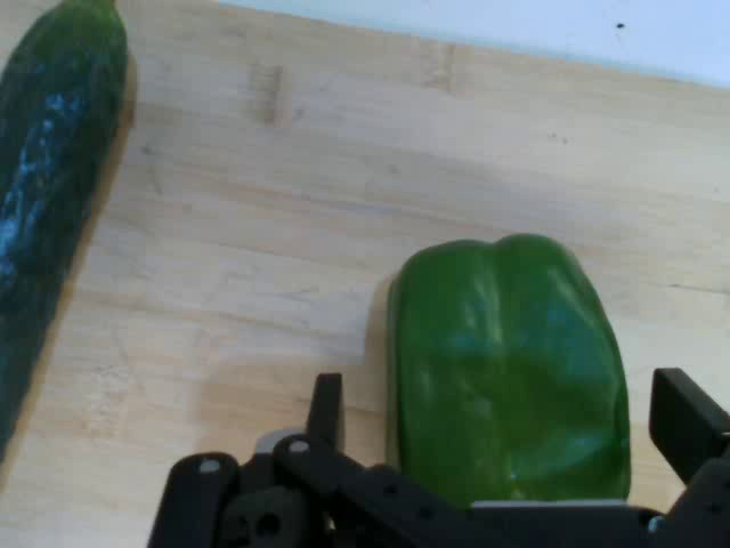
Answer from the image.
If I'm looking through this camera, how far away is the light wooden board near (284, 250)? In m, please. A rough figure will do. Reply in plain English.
Relative to the camera, the light wooden board near (284, 250) sits at a depth of 0.25 m.
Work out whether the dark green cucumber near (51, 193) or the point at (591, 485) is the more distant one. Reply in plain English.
From the camera's viewpoint, the farther of the dark green cucumber near (51, 193) and the point at (591, 485) is the dark green cucumber near (51, 193).
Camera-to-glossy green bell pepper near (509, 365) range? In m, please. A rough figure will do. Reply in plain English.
Looking through the camera, the glossy green bell pepper near (509, 365) is about 0.19 m away.
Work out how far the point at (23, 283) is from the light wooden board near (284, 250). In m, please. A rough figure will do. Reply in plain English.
The 3D distance between the point at (23, 283) and the light wooden board near (284, 250) comes to 0.09 m.
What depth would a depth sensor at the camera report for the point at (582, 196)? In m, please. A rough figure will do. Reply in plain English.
The camera's distance to the point at (582, 196) comes out to 0.26 m.
